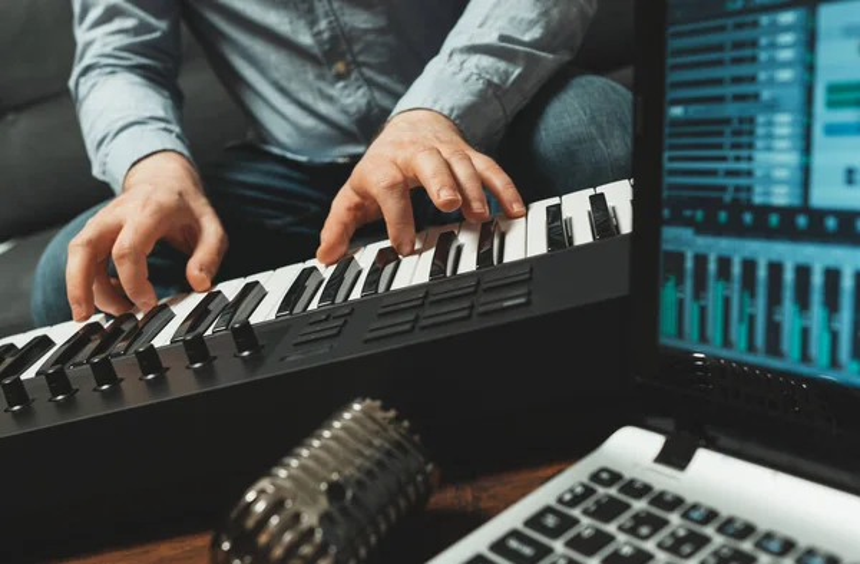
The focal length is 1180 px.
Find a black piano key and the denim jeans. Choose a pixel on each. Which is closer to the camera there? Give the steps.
Black piano key: pixel (73, 346), depth ~ 63.6 cm
Denim jeans: pixel (303, 194), depth ~ 86.1 cm
Comparison: 63.6 < 86.1
Answer: black piano key
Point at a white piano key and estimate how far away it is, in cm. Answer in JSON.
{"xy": [58, 340], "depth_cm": 67.9}
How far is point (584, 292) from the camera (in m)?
0.516
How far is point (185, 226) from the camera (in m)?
0.745
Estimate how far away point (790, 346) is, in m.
0.464
